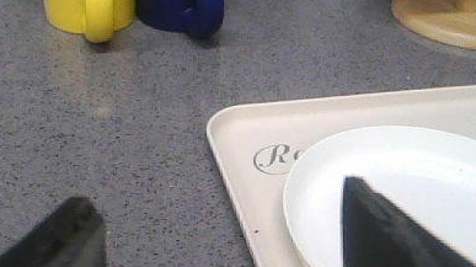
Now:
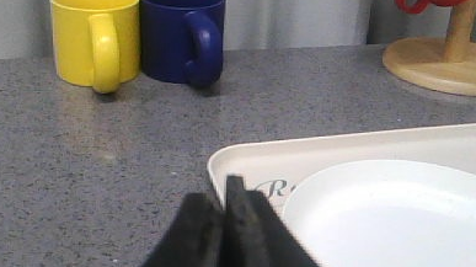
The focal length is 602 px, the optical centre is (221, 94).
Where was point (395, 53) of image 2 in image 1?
[405, 1]
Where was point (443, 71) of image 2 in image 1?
[455, 23]
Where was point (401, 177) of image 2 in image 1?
[410, 145]
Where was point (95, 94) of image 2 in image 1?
[87, 43]
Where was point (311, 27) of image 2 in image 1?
out of view
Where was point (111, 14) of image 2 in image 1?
out of view
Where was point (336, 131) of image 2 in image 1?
[342, 88]
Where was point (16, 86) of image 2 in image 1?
[4, 32]
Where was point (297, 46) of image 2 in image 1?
out of view
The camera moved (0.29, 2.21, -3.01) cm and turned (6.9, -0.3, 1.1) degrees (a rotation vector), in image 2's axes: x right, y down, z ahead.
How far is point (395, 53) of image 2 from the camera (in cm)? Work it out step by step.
Match in image 1: (405, 1)
Lens distortion: small
Corrected for the turn = (405, 1) rotated by (-6.9, 0.3, -1.1) degrees = (405, 71)
Disparity in y = 71 - 53 = 18 px
Pixels from centre = 71 - 94 = -23 px
Depth = (focal length * move down - pixels from centre * move ahead) / disparity = (602 * 2.21 - (-23) * (-3.01)) / 18 = (1330.42 - 69.23) / 18 = 1261.19 / 18 = 70.1 cm
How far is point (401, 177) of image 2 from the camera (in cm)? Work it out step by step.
Match in image 1: (410, 145)
Lens distortion: small
Corrected for the turn = (410, 145) rotated by (-6.9, 0.3, -1.1) degrees = (418, 216)
Disparity in y = 216 - 177 = 39 px
Pixels from centre = 216 - 94 = 122 px
Depth = (focal length * move down - pixels from centre * move ahead) / disparity = (602 * 2.21 - 122 * (-3.01)) / 39 = (1330.42 - (-367.22)) / 39 = 1697.64 / 39 = 43.5 cm
